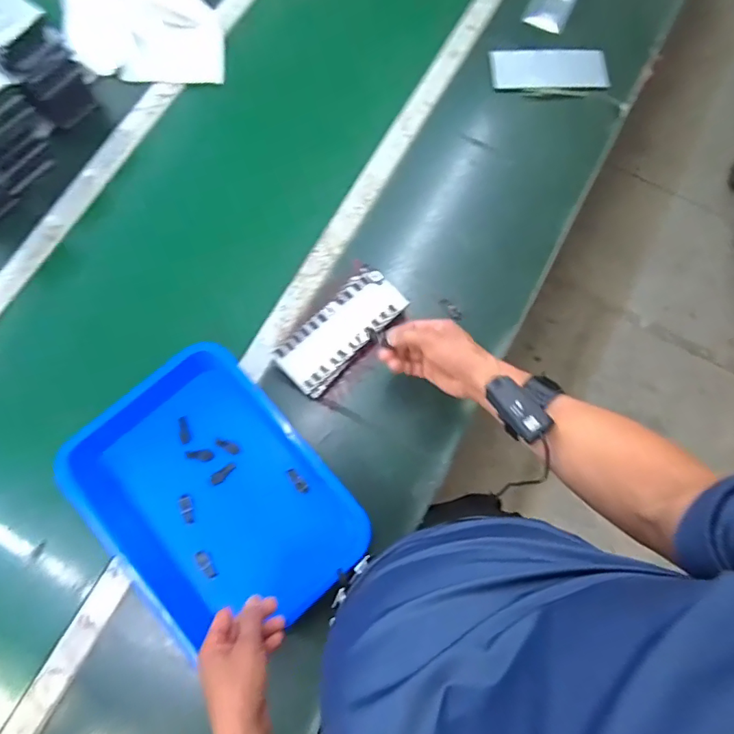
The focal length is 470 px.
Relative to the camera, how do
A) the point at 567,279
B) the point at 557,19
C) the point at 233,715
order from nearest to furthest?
1. the point at 233,715
2. the point at 557,19
3. the point at 567,279

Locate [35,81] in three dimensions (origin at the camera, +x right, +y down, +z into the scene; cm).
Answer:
(-50.0, -42.9, 71.5)

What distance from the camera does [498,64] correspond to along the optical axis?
82.7 centimetres

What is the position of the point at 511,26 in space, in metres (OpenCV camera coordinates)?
(0.258, -0.606, 0.845)

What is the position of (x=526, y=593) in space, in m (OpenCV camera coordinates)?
(0.105, 0.150, 0.314)

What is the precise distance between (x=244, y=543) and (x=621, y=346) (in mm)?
1365

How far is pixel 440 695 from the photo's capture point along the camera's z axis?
29.4cm

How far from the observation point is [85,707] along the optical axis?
0.587 meters

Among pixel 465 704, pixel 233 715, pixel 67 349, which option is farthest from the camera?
pixel 67 349

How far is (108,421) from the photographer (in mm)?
634

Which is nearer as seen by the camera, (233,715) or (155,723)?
(233,715)

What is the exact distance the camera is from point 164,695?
62.1cm

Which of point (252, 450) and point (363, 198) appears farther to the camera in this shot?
point (363, 198)

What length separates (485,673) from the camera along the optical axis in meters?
0.283

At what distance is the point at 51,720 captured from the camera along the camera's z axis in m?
0.576

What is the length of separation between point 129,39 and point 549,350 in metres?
1.283

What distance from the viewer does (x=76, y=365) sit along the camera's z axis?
2.409ft

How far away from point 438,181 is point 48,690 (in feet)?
3.291

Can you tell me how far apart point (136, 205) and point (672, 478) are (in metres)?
0.830

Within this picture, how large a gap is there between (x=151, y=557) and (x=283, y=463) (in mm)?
204

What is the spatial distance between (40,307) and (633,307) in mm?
1652

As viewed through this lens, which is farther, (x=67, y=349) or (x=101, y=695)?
(x=67, y=349)

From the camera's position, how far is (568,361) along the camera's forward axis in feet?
4.909
